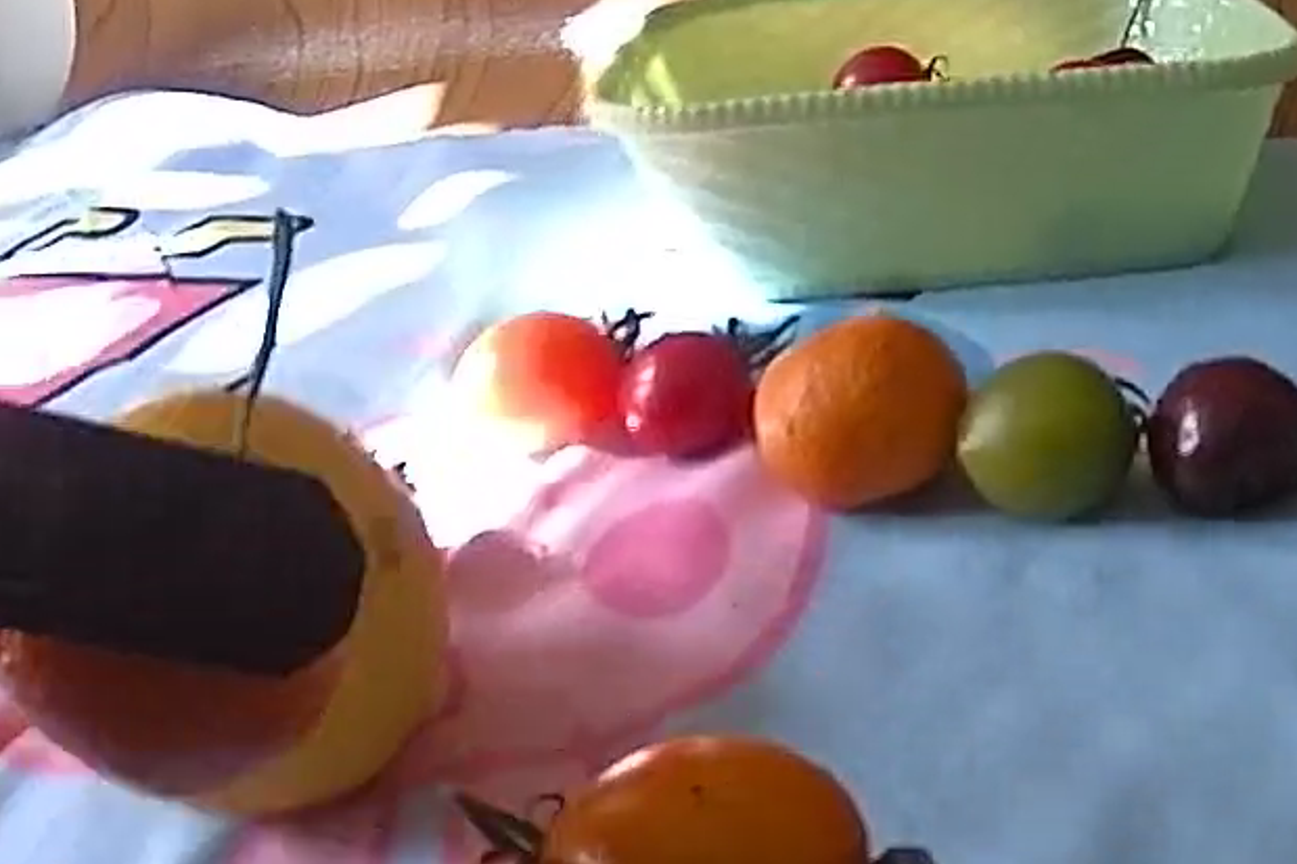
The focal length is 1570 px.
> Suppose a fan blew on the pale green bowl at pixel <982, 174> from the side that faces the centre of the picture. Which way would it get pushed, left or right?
Right.
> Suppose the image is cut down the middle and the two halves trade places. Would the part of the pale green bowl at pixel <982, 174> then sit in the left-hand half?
Yes.
